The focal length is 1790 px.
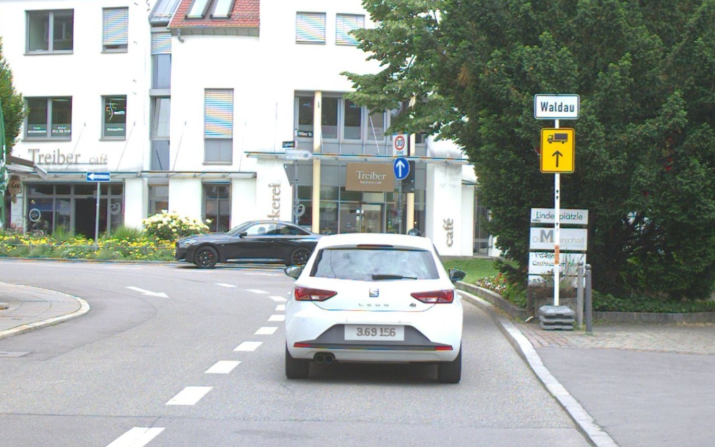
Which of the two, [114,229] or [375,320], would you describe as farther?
[114,229]

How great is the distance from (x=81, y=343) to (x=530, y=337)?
5733 mm

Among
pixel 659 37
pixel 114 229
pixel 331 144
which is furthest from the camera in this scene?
pixel 331 144

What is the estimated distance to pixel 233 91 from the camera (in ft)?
213

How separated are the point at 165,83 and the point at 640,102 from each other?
141 ft

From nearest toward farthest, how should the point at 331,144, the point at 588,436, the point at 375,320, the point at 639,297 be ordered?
the point at 588,436 < the point at 375,320 < the point at 639,297 < the point at 331,144

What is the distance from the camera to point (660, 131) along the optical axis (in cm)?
2426

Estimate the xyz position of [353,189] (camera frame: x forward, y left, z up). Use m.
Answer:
(64.95, 0.13, 1.24)

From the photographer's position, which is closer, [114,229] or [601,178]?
[601,178]

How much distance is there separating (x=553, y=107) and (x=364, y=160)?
128 feet

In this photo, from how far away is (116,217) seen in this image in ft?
229

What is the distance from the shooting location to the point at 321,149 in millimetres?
56613

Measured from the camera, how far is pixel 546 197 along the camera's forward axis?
26.1 metres

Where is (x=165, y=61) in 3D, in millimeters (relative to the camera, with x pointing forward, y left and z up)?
(65918, 7076, 5930)

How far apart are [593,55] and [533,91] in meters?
1.44

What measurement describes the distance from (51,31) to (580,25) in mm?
45499

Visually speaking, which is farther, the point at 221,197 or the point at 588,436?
the point at 221,197

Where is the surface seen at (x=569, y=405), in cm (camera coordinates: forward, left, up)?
(1589, -188, -161)

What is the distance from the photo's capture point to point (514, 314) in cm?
2790

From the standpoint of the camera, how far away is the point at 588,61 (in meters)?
25.1

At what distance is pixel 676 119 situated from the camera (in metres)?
25.1

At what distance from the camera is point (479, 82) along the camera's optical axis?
2780 cm

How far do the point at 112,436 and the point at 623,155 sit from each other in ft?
43.6
